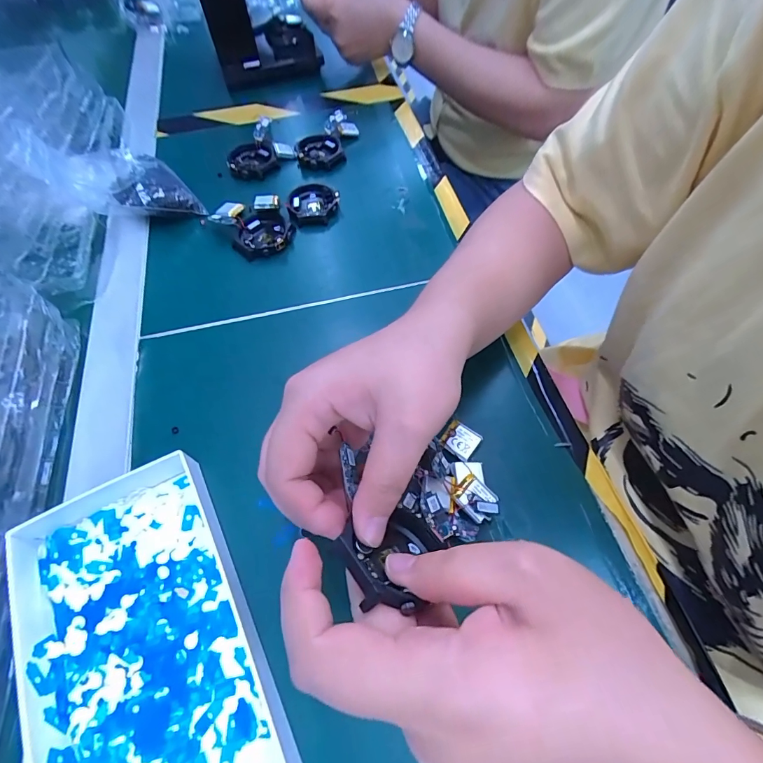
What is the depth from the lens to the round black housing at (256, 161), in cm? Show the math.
Edges: (227, 161), (279, 161)
Actual size across the view ≈ 5.5 cm
Size in pixels = 279 − 227 = 52 px
Focal length ≈ 390 px
Distance = focal length × actual size ÷ size in pixels = 390 × 5.5 ÷ 52 = 41.2 cm
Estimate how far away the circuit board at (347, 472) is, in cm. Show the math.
Edges: (343, 442), (350, 502)
Actual size across the view ≈ 2.8 cm
Size in pixels = √((350 − 343)² + (502 − 442)²) = 60 px
Distance = focal length × actual size ÷ size in pixels = 390 × 2.8 ÷ 60 = 18.2 cm
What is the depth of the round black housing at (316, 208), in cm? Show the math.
Edges: (286, 205), (339, 205)
Actual size across the view ≈ 5.1 cm
Size in pixels = 339 − 286 = 53 px
Distance = focal length × actual size ÷ size in pixels = 390 × 5.1 ÷ 53 = 37.5 cm
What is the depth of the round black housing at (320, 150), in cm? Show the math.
Edges: (296, 152), (344, 152)
Actual size across the view ≈ 5.2 cm
Size in pixels = 344 − 296 = 48 px
Distance = focal length × actual size ÷ size in pixels = 390 × 5.2 ÷ 48 = 42.2 cm
